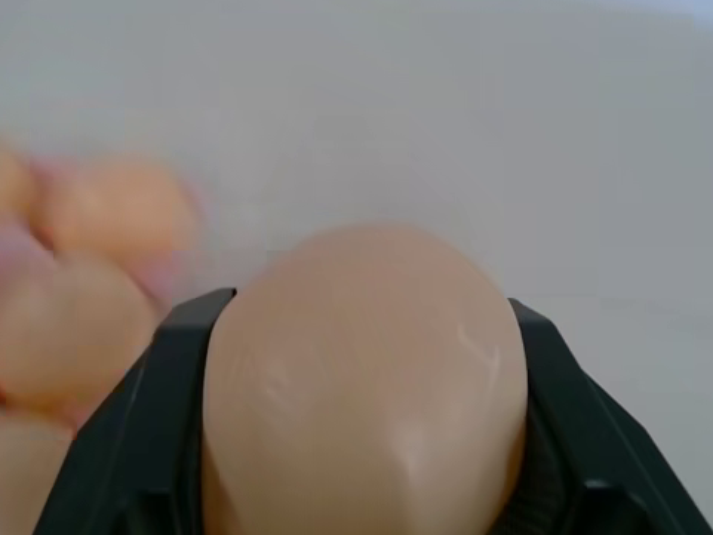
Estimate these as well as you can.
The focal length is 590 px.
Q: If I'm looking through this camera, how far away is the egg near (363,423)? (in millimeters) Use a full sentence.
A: The egg near (363,423) sits 59 millimeters from the camera.
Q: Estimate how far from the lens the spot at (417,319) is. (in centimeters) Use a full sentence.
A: The camera sees the spot at (417,319) at a depth of 6.6 centimeters.
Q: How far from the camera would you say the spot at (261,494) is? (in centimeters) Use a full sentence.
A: The spot at (261,494) sits 6.0 centimeters from the camera.
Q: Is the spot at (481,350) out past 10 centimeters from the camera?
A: no
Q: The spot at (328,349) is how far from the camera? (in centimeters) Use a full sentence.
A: In this image, the depth of the spot at (328,349) is roughly 6.2 centimeters.
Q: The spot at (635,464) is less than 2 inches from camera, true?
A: no
